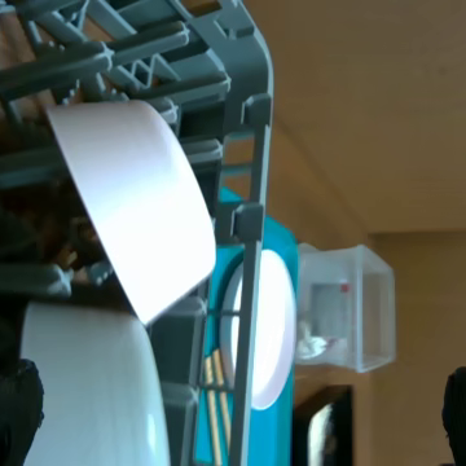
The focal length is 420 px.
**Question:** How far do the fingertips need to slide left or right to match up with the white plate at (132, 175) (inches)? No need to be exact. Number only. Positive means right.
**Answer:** -2

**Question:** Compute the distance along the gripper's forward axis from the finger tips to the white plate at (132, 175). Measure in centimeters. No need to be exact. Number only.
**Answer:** 9

